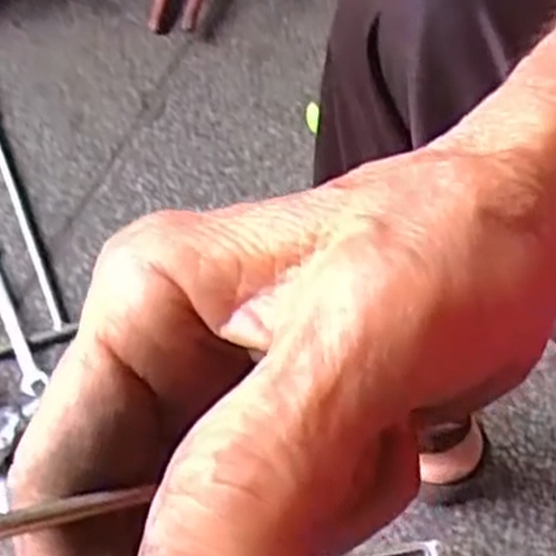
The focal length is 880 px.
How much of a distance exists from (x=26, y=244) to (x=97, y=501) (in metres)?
0.629

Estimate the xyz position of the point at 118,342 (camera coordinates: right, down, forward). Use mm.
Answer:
(-27, 11, 150)

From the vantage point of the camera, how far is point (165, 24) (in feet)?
2.957

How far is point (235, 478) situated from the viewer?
0.112m

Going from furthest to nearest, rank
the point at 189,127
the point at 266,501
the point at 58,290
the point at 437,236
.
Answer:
the point at 189,127, the point at 58,290, the point at 437,236, the point at 266,501

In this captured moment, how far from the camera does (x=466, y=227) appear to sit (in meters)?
0.138

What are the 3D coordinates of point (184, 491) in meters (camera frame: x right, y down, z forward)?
(-0.012, 0.028, 0.115)

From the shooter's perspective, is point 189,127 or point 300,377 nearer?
point 300,377

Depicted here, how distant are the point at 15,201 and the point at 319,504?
27.65 inches

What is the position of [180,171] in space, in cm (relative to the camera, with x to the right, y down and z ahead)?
(-8.9, -9.8, 80.9)

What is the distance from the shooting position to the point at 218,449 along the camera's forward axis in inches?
4.49

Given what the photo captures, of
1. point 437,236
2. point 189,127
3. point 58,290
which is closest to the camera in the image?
point 437,236

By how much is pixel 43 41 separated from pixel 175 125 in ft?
0.576

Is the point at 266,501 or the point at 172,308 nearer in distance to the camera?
the point at 266,501

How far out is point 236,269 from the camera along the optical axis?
0.492ft

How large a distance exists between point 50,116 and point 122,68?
3.58 inches

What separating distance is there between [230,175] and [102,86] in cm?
16.4

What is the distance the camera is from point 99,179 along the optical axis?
2.616 ft

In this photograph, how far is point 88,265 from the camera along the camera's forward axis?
74.3cm

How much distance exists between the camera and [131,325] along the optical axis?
149mm

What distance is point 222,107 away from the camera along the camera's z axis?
2.792 feet

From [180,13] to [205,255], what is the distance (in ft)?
2.672
